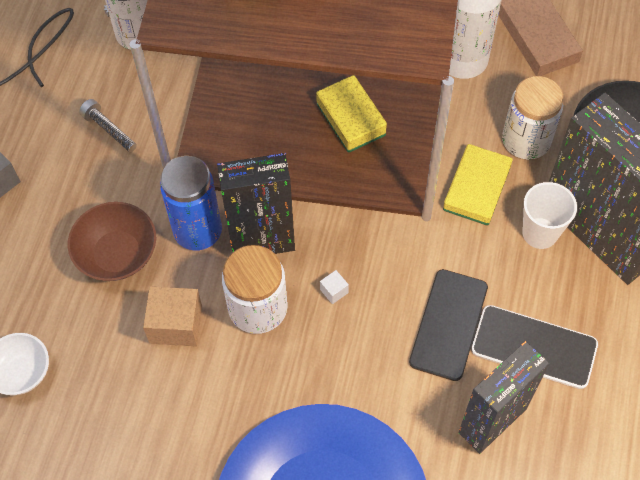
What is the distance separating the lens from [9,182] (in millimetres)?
1516

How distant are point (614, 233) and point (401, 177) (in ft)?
0.99

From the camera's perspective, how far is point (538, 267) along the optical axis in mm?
1466

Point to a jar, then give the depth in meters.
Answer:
(533,117), 1.449 meters

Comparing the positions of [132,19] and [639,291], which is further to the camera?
[132,19]

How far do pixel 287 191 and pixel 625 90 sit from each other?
54.4cm

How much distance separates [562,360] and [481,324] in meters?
0.11

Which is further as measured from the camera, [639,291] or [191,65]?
[191,65]

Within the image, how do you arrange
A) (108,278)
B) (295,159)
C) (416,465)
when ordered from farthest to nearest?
(295,159) → (108,278) → (416,465)

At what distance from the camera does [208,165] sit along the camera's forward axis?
153.2 cm

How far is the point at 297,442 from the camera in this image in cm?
135.1

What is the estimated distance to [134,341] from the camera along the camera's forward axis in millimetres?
1423

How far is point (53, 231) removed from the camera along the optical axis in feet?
4.92

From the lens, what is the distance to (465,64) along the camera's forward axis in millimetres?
1577

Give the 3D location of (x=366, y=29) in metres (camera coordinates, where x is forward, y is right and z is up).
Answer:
(1.250, 0.053, 0.241)

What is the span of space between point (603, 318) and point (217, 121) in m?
0.60

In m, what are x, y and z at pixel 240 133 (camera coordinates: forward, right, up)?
(1.556, -0.113, 0.152)

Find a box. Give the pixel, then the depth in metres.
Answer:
(258, 202), 1.345 metres

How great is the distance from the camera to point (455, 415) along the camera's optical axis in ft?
4.50
